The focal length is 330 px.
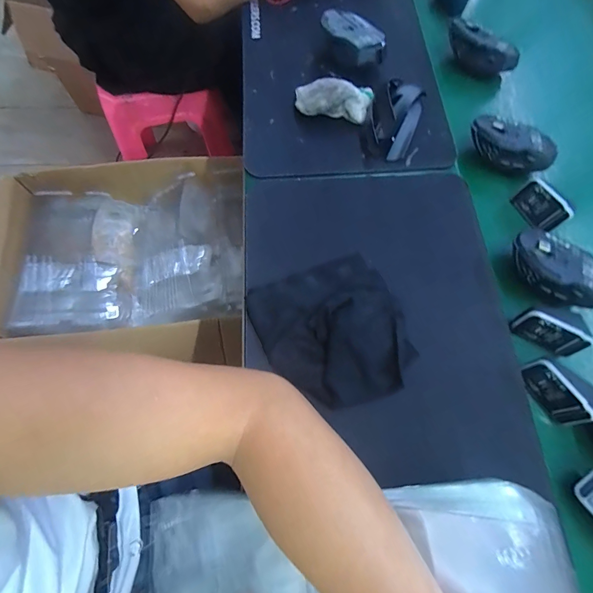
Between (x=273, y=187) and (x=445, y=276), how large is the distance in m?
0.26

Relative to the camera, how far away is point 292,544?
209 mm

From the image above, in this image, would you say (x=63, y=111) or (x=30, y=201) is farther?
(x=63, y=111)

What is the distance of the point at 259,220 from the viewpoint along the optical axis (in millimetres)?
436

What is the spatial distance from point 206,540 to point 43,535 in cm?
17.9

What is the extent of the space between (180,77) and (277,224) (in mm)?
615

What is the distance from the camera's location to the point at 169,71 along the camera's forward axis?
0.77m

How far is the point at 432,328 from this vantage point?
401 mm

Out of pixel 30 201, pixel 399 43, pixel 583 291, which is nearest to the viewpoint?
pixel 583 291

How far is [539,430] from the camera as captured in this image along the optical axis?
362 millimetres

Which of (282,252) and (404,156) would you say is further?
(404,156)

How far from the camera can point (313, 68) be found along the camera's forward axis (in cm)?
53.3

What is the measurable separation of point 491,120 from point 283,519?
0.53 metres

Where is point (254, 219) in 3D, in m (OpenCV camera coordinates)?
(-0.055, -0.100, 0.436)

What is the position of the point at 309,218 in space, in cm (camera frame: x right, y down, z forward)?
(1.7, -10.2, 43.9)

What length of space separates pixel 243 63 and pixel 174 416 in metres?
0.56

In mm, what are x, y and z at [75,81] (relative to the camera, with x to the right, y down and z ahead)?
(-779, -759, 1175)

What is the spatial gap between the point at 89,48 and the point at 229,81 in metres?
0.30

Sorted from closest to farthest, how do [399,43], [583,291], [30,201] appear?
[583,291] < [399,43] < [30,201]

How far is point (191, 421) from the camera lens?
0.21 meters

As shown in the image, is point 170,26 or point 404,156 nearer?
point 404,156

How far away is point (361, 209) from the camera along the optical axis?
1.441 feet

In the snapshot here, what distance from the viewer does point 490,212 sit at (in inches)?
19.15
